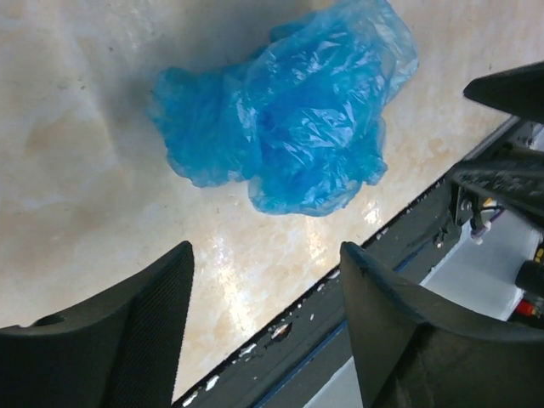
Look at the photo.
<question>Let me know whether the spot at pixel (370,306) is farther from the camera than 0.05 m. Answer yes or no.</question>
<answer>yes</answer>
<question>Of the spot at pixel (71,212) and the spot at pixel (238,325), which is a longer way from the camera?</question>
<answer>That would be the spot at pixel (238,325).</answer>
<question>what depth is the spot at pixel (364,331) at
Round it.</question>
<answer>0.11 m from the camera.</answer>
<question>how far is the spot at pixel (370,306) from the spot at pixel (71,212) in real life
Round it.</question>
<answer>Around 0.12 m.</answer>
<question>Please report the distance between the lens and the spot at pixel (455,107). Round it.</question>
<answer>It's roughly 0.35 m from the lens.</answer>
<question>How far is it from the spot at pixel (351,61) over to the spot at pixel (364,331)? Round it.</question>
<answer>approx 0.10 m</answer>
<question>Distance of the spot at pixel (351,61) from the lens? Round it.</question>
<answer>0.14 m.</answer>
